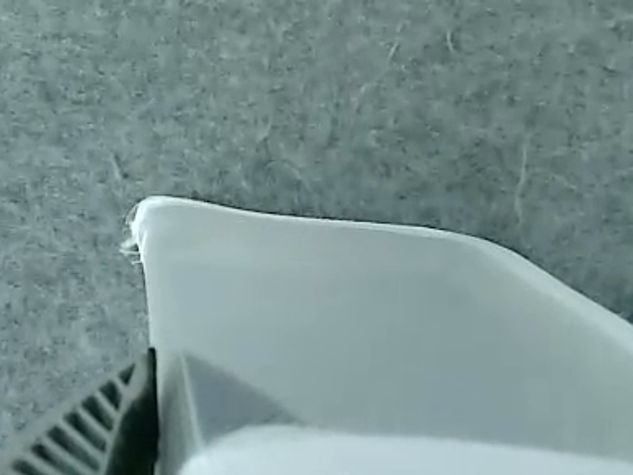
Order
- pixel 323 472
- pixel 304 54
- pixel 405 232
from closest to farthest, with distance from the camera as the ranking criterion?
pixel 323 472
pixel 405 232
pixel 304 54

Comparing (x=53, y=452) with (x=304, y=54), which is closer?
(x=53, y=452)

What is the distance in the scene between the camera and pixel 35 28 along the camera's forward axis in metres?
0.329

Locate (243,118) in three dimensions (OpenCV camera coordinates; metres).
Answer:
(-0.032, -0.052, 0.326)

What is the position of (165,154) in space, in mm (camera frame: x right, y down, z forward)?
(-65, -36, 317)

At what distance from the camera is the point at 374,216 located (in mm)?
318

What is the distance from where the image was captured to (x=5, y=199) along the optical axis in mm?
303

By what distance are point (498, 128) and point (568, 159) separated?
0.033 m

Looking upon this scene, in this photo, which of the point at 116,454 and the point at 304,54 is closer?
the point at 116,454

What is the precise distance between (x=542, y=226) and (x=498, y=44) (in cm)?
8.7

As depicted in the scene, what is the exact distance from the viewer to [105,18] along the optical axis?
334mm

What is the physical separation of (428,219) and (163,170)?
115mm

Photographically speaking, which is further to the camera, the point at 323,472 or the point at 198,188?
the point at 198,188

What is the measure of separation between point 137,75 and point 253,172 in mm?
69

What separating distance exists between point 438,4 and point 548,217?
111 mm

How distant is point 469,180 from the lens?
0.330 metres

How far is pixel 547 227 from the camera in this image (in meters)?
0.327

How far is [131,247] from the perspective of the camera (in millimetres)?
302

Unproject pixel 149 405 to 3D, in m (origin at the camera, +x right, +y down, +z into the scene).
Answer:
(-0.028, 0.028, 0.120)

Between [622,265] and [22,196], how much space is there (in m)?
0.254

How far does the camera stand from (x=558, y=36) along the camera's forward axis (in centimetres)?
35.7

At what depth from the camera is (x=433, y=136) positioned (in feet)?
1.097

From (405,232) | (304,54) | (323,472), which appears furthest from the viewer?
(304,54)
